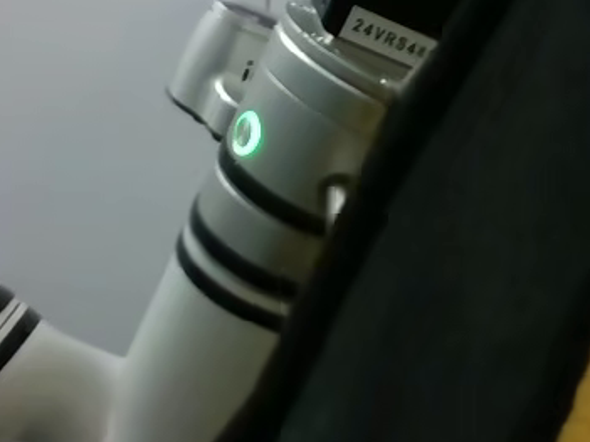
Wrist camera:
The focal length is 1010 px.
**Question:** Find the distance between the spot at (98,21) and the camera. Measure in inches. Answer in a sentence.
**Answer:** The estimated depth of the spot at (98,21) from the camera is 26.8 in.

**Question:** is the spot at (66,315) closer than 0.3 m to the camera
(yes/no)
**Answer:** no

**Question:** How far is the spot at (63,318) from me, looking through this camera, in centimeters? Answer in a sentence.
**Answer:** The camera sees the spot at (63,318) at a depth of 66.5 cm.

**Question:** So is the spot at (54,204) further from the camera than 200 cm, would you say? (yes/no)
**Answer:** no

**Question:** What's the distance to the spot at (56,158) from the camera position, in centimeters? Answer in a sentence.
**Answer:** The distance between the lens and the spot at (56,158) is 66.7 cm.

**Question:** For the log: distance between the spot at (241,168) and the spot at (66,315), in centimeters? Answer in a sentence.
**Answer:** Measured point to point, the spot at (241,168) and the spot at (66,315) are 41.6 cm apart.

